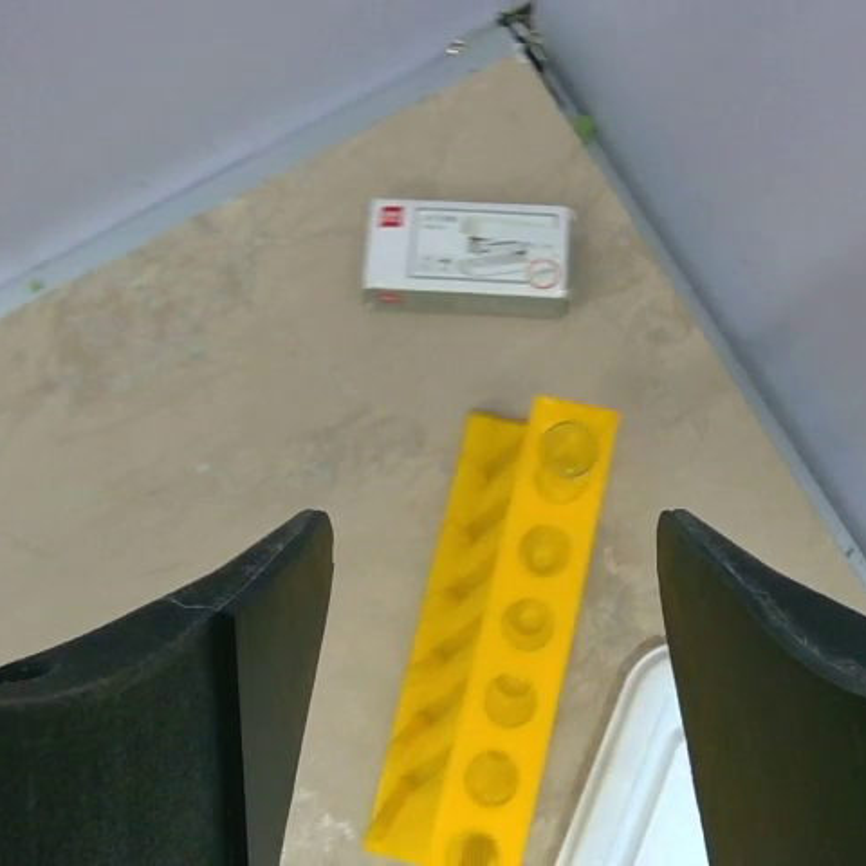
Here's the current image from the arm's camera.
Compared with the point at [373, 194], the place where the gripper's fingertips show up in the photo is lower.
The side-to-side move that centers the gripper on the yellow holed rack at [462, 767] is 0.6 inches left.
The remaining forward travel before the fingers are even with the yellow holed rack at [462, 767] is 0.6 inches.
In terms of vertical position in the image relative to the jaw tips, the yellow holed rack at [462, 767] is further down.
